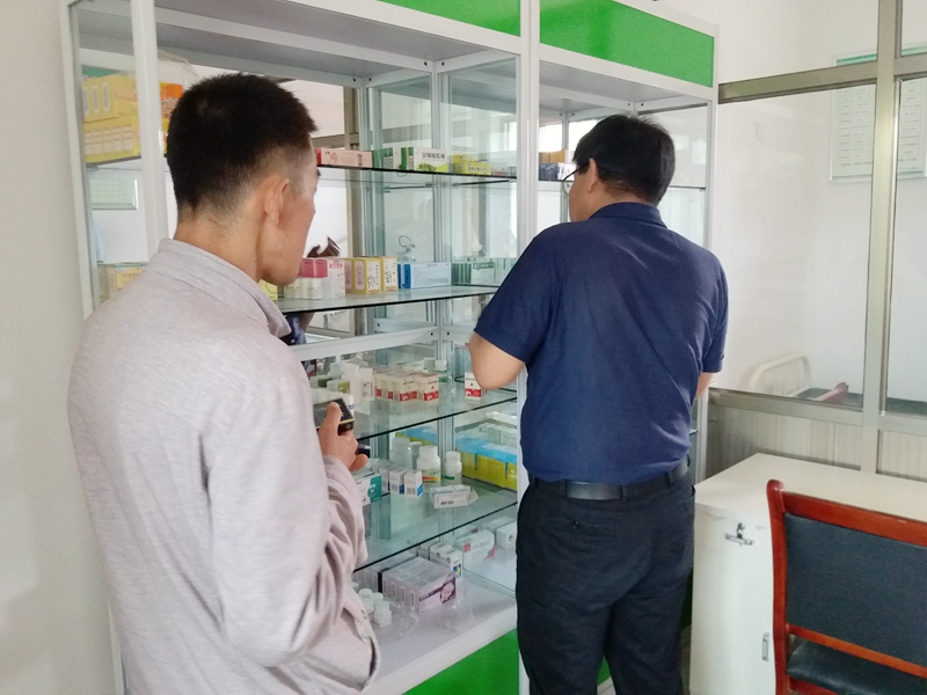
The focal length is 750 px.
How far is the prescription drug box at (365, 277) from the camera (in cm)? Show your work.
Endpoints: (367, 257), (367, 293)
Actual size ≈ 8.3 cm
Apparent size = 293 − 257 = 36 px
Depth = focal length × actual size ÷ apparent size = 750 × 8.3 ÷ 36 = 172.9 cm
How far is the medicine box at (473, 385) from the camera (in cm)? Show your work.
Endpoints: (472, 372), (472, 399)
Actual size ≈ 6.4 cm
Apparent size = 399 − 372 = 27 px
Depth = focal length × actual size ÷ apparent size = 750 × 6.4 ÷ 27 = 177.8 cm
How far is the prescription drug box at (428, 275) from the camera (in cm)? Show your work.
Endpoints: (399, 276), (451, 274)
Actual size ≈ 12.9 cm
Apparent size = √((451 − 399)² + (276 − 274)²) = 52 px
Depth = focal length × actual size ÷ apparent size = 750 × 12.9 ÷ 52 = 186.1 cm
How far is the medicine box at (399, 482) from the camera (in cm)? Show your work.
Endpoints: (398, 467), (398, 494)
Actual size ≈ 7.5 cm
Apparent size = 494 − 467 = 27 px
Depth = focal length × actual size ÷ apparent size = 750 × 7.5 ÷ 27 = 208.3 cm
